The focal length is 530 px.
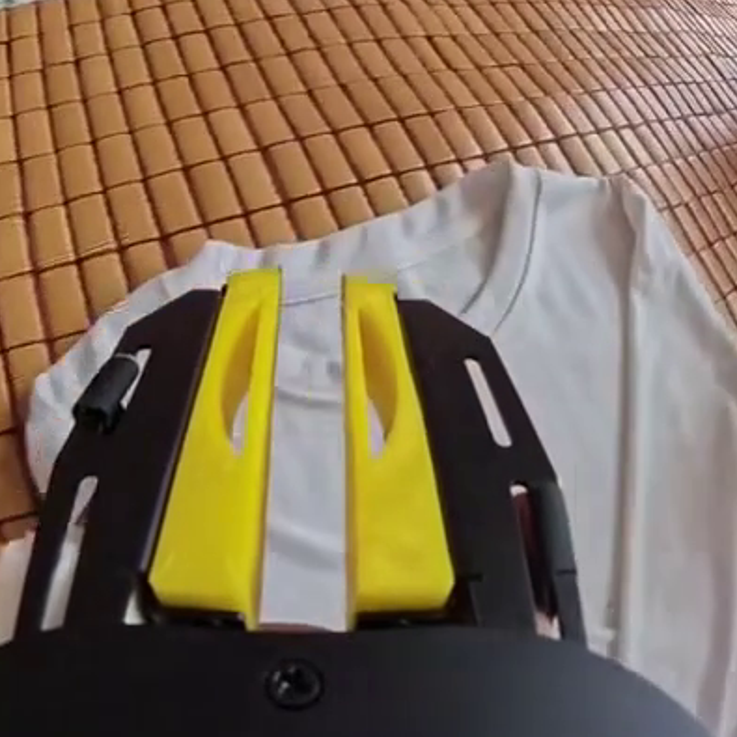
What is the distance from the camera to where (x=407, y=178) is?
0.335 metres

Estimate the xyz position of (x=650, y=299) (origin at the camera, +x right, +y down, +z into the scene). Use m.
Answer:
(0.209, -0.044, 0.359)

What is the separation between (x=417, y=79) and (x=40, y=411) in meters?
0.347

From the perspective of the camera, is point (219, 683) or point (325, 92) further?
point (325, 92)

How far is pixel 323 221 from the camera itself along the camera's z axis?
309mm

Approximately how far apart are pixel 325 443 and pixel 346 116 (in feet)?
0.726

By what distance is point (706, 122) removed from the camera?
474 mm

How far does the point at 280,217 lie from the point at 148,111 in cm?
12.2

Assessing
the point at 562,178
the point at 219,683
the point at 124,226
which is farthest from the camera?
the point at 562,178

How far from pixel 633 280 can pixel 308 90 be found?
275 millimetres

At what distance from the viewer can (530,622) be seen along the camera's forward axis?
0.065 m

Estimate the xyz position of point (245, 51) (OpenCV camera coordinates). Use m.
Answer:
(-0.089, -0.232, 0.333)

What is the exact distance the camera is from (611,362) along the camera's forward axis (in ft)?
1.106

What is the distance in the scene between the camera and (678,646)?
11.48 inches

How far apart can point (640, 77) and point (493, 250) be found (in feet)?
1.104

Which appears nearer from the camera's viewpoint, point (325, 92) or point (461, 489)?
point (461, 489)

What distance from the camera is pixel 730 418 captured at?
0.351 metres

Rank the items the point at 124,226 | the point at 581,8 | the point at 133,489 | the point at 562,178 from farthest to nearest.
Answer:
the point at 581,8 > the point at 562,178 > the point at 124,226 > the point at 133,489

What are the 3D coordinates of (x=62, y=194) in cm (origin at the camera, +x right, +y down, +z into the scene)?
(-18.4, -9.9, 26.9)

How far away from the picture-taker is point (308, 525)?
259 millimetres

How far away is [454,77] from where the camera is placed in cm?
37.9

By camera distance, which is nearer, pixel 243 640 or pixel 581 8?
pixel 243 640

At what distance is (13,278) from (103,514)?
24.8 cm
